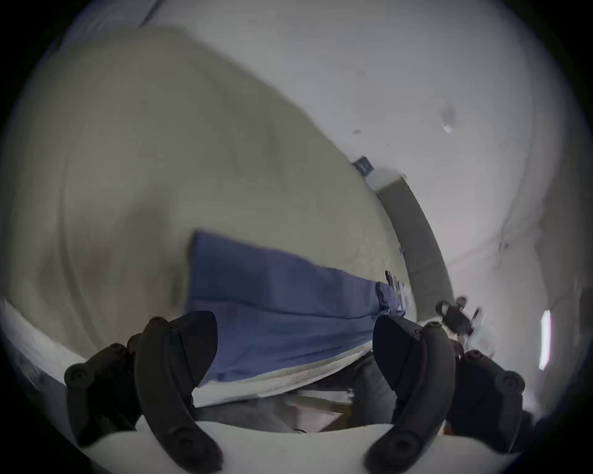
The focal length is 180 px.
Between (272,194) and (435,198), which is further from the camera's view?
(435,198)

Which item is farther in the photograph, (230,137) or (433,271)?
(433,271)

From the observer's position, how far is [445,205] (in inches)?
63.03

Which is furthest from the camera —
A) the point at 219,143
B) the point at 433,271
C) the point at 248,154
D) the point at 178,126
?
the point at 433,271

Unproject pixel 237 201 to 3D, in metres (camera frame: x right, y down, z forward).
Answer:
(-0.071, -0.043, 0.201)

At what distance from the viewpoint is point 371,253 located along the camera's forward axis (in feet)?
1.837

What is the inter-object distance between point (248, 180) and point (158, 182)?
12.3 centimetres

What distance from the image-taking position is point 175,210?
13.7cm

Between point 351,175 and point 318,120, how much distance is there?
1.494 ft

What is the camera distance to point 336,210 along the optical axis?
17.33 inches

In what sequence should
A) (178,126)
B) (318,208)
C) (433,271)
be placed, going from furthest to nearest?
(433,271)
(318,208)
(178,126)

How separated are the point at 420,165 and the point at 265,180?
5.077ft

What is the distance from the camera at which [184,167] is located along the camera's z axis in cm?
15.7

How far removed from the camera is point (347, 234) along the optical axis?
441 mm

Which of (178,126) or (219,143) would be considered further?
(219,143)

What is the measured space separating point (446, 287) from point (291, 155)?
1.169m

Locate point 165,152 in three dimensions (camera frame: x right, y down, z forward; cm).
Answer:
(-14.4, -9.3, 14.2)

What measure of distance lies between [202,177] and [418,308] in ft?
4.069

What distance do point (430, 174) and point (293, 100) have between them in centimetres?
135.2

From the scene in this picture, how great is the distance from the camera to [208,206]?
167 mm

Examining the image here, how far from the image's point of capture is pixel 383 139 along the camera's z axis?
1.035 metres

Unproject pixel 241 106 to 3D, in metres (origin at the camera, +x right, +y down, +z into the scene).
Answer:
(-0.118, -0.281, 0.293)

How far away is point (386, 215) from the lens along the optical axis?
1.272 metres
